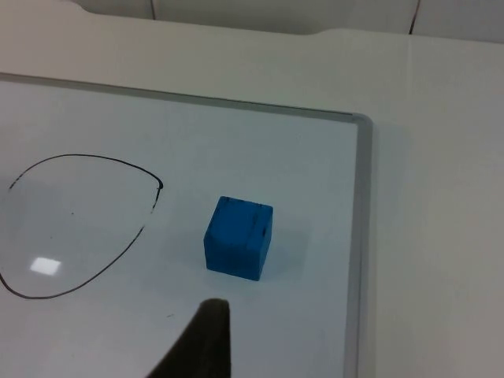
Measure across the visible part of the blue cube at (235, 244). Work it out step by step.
Real span ~ 6.7 cm
Edge pixels: (228, 274), (247, 201)
Span in pixels = sqrt((247 - 228)**2 + (274 - 201)**2) = 75 px
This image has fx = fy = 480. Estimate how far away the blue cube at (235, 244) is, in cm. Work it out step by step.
Distance from the camera = focal length * real span / span in pixels = 480 * 6.7 / 75 = 42.9 cm
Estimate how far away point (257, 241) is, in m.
0.390
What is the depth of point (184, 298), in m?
0.413
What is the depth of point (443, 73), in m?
0.618
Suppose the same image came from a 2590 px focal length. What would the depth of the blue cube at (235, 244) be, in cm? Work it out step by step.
Distance from the camera = focal length * real span / span in pixels = 2590 * 6.7 / 75 = 231.4 cm
